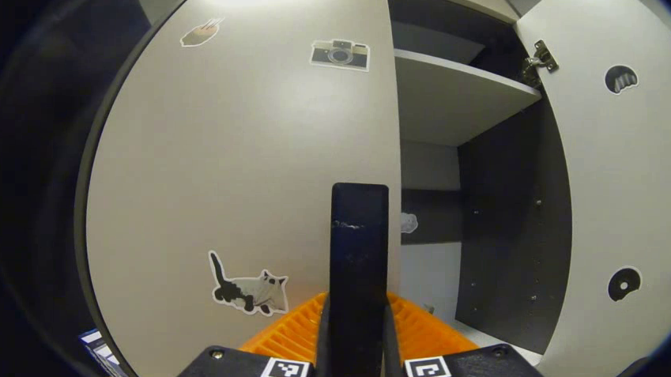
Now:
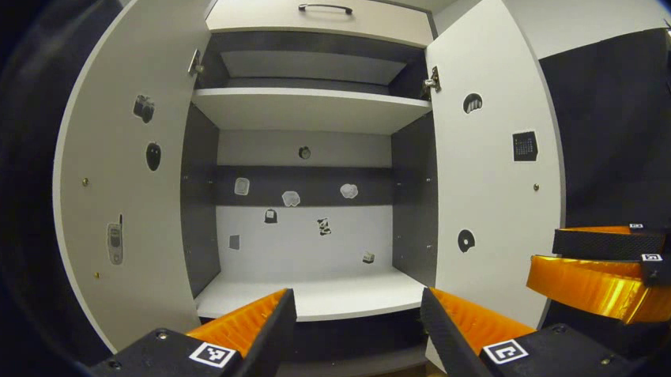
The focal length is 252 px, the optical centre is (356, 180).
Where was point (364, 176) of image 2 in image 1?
[426, 202]
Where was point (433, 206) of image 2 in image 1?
[554, 236]
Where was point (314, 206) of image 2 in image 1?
hidden
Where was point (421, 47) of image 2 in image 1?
[509, 22]
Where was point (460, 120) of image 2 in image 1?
[604, 103]
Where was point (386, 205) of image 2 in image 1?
[454, 243]
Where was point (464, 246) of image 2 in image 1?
[619, 293]
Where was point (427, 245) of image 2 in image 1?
[532, 295]
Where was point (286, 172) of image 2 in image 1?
hidden
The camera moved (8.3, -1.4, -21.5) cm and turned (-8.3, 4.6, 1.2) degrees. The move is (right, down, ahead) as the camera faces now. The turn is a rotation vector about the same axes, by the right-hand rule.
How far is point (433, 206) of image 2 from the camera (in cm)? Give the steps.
In image 1: (554, 236)
Lens distortion: too large to triangulate
Depth: about 50.5 cm
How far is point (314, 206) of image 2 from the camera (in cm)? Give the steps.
In image 1: hidden, so can't triangulate
Depth: about 69.8 cm
